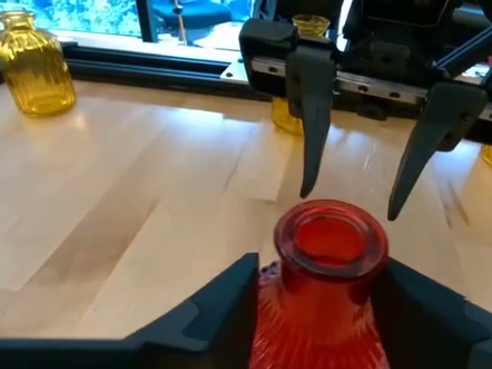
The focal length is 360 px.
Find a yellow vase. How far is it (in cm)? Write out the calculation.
Pixel: (25, 46)
Opposite edges: (2, 73), (60, 50)
Apparent span = √((60 - 2)² + (73 - 50)²) = 62 px
Real span ≈ 6.0 cm
Distance from the camera = focal length · real span / apparent span = 360 · 6.0 / 62 = 34.8 cm
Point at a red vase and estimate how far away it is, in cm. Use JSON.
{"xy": [318, 362], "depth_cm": 10.3}
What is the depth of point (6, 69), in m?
0.362
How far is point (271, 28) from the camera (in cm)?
22.4
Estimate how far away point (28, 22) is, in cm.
35.7
